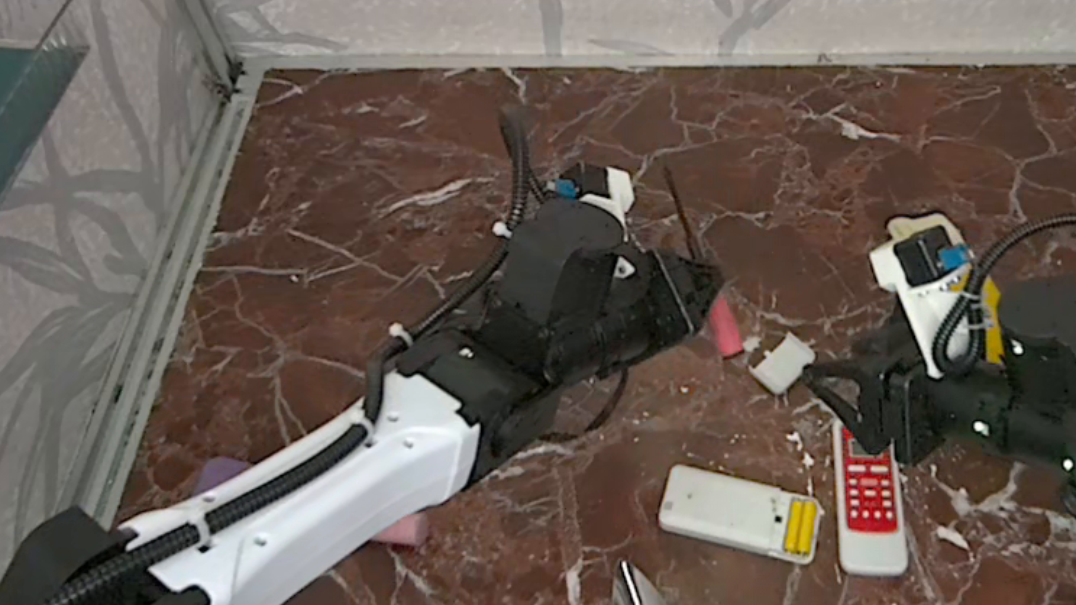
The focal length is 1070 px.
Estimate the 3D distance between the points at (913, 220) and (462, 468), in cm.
62.2
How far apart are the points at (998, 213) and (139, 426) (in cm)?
86.0
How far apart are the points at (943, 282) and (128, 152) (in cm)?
85.8
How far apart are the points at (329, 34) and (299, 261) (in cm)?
31.4
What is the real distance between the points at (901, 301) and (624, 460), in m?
0.349
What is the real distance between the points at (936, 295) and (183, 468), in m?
0.672
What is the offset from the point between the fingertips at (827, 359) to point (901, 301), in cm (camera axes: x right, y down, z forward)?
3.8, -5.4, -8.4
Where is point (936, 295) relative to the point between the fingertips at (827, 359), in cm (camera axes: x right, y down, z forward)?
6.0, -5.9, -8.7
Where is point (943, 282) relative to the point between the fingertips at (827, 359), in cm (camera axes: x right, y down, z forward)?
6.3, -6.8, -9.5
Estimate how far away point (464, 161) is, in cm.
116.4
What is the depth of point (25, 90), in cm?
72.3
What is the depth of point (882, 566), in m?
0.868
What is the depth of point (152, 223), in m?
1.152
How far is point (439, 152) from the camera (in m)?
1.171
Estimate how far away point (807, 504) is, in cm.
90.4
